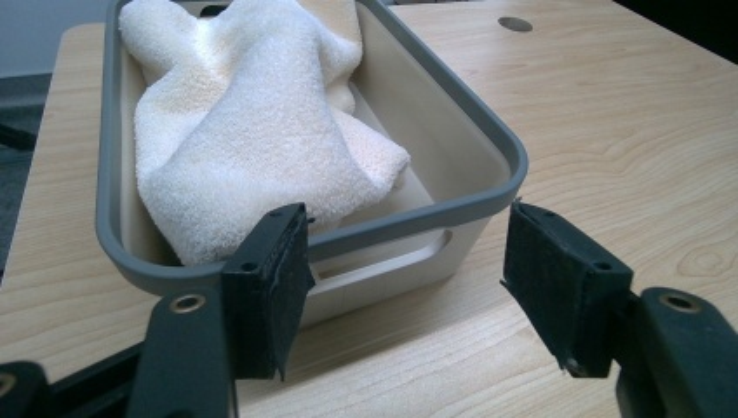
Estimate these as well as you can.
Am I right that the tray located at (488, 164) is closer to the camera than the point at (39, 101), or not?
yes

What distance is the point at (636, 180) from the camera at?
32.9 cm

Any idea how far the point at (253, 117) is from the tray located at (488, 164)?
13.1 cm

Which is closer: the point at (629, 157), the point at (56, 42)?
the point at (629, 157)

For the point at (225, 101) and the point at (277, 366), whose distance to the camera is larger?
the point at (225, 101)

From the camera, how far is the point at (253, 117)?
16.3 cm

